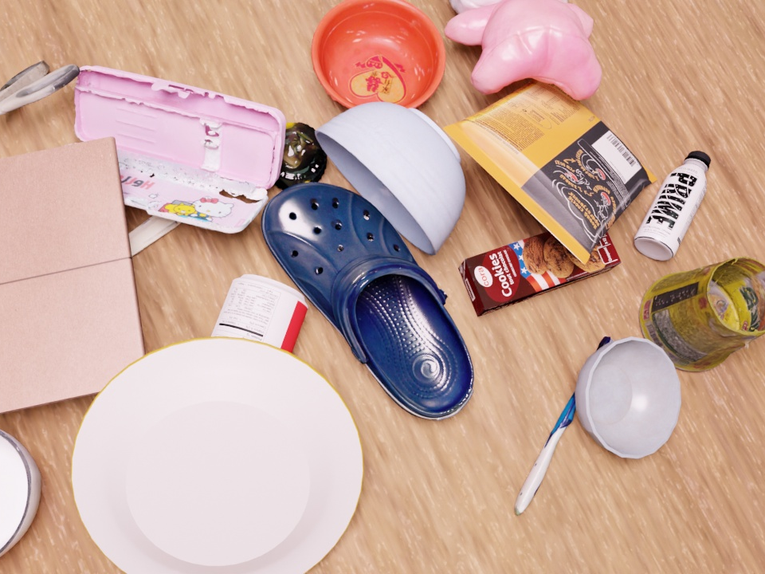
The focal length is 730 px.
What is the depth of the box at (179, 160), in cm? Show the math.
Edges: (73, 125), (278, 176)
Physical size ≈ 18.3 cm
Apparent size = √((278 - 73)² + (176 - 125)²) = 211 px
Distance = focal length × physical size / apparent size = 730 × 18.3 / 211 = 63.3 cm
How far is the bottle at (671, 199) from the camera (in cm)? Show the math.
Edges: (702, 151), (648, 257)
Physical size ≈ 11.7 cm
Apparent size = √((702 - 648)² + (257 - 151)²) = 119 px
Distance = focal length × physical size / apparent size = 730 × 11.7 / 119 = 71.8 cm
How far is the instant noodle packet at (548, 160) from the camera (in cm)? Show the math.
Edges: (448, 126), (588, 259)
Physical size ≈ 17.8 cm
Apparent size = √((588 - 448)² + (259 - 126)²) = 193 px
Distance = focal length × physical size / apparent size = 730 × 17.8 / 193 = 67.3 cm
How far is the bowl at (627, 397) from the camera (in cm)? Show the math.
Edges: (630, 337), (630, 459)
Physical size ≈ 11.0 cm
Apparent size = 459 - 337 = 122 px
Distance = focal length × physical size / apparent size = 730 × 11.0 / 122 = 65.8 cm
